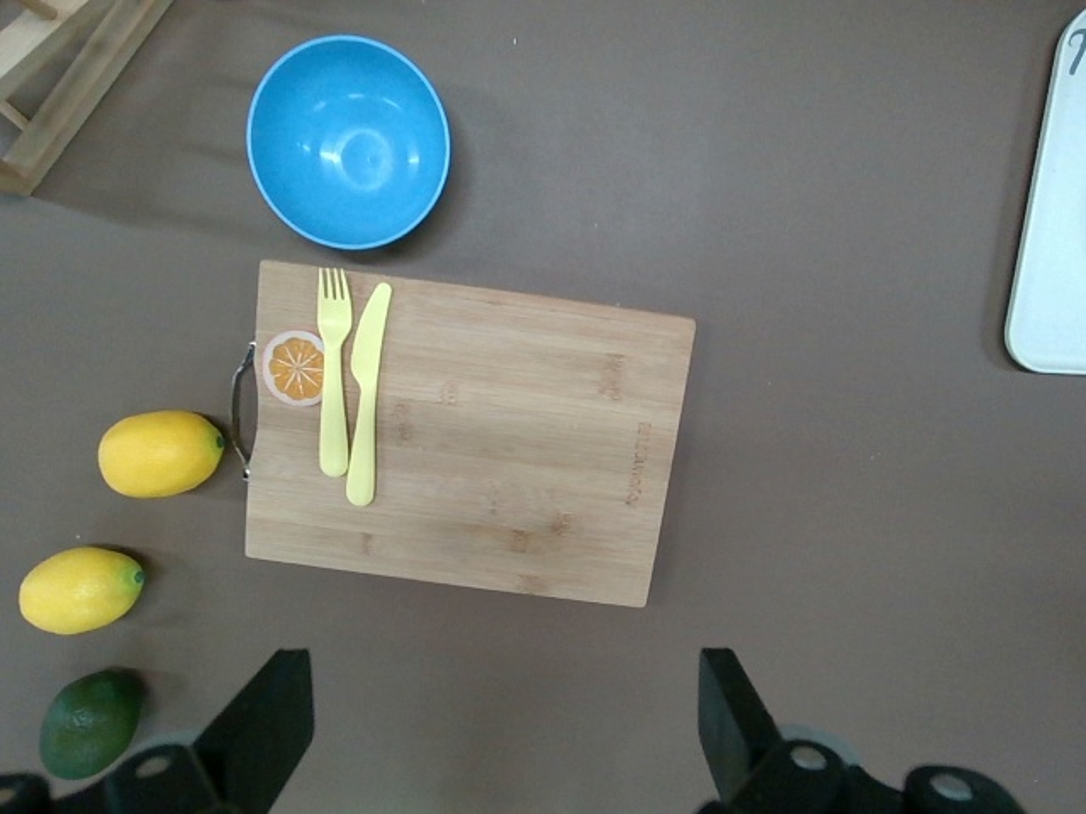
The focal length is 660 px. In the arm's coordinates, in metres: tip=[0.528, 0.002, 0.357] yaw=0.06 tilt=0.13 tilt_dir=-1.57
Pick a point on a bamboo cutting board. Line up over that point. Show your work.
Bamboo cutting board: at (530, 411)
Where the gripper would land: (538, 396)
Error right in the picture ≈ -0.006 m
Error up in the picture ≈ -0.012 m
Picture right, in the arm's axes = (cos(yaw), sin(yaw)) = (cos(0.06), sin(0.06)) = (0.998, 0.060)
Picture up, in the arm's axes = (-sin(yaw), cos(yaw)) = (-0.060, 0.998)
Move = error right * picture right + error up * picture up = -0.006 * (0.998, 0.060) + (-0.012) * (-0.060, 0.998) = (-0.005, -0.012) m
Goal = tip + move = (0.528, 0.002) + (-0.005, -0.012) = (0.523, -0.010) m
Length of the move = sqrt((-0.005)^2 + (-0.012)^2) = 0.013 m
Lined up already (within 0.02 m)? 0.013 < 0.02, so yes
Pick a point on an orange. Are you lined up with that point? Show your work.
Orange: at (292, 355)
Where the gripper would land: (538, 396)
Error right in the picture ≈ -0.184 m
Error up in the picture ≈ 0.035 m
Picture right, in the arm's axes = (cos(yaw), sin(yaw)) = (cos(0.06), sin(0.06)) = (0.998, 0.060)
Picture up, in the arm's axes = (-sin(yaw), cos(yaw)) = (-0.060, 0.998)
Move = error right * picture right + error up * picture up = -0.184 * (0.998, 0.060) + 0.035 * (-0.060, 0.998) = (-0.186, 0.024) m
Goal = tip + move = (0.528, 0.002) + (-0.186, 0.024) = (0.342, 0.026) m
Length of the move = sqrt((-0.186)^2 + 0.024^2) = 0.188 m
Lined up (within 0.02 m)? 0.188 >= 0.02, so no
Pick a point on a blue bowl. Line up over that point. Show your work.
Blue bowl: at (348, 126)
Where the gripper would land: (538, 396)
Error right in the picture ≈ -0.131 m
Error up in the picture ≈ 0.198 m
Picture right, in the arm's axes = (cos(yaw), sin(yaw)) = (cos(0.06), sin(0.06)) = (0.998, 0.060)
Picture up, in the arm's axes = (-sin(yaw), cos(yaw)) = (-0.060, 0.998)
Move = error right * picture right + error up * picture up = -0.131 * (0.998, 0.060) + 0.198 * (-0.060, 0.998) = (-0.143, 0.190) m
Goal = tip + move = (0.528, 0.002) + (-0.143, 0.190) = (0.385, 0.192) m
Length of the move = sqrt((-0.143)^2 + 0.190^2) = 0.238 m
Lined up already (within 0.02 m)? 0.238 >= 0.02, so no
